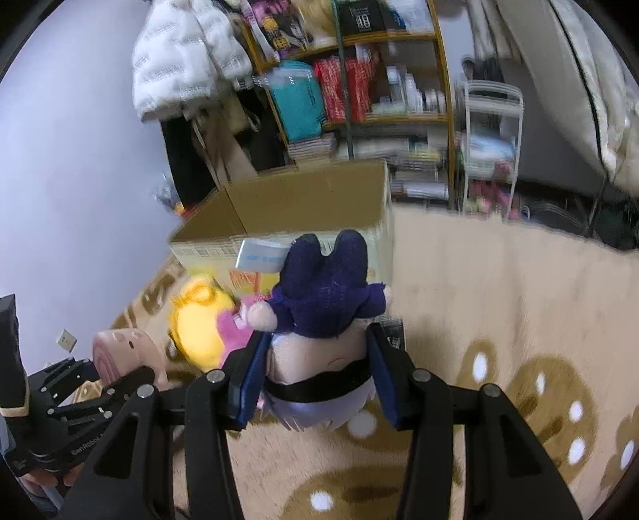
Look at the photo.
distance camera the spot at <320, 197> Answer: 0.330 m
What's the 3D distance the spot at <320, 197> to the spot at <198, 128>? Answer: 0.838 m
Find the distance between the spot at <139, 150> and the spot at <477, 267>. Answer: 1.344 m
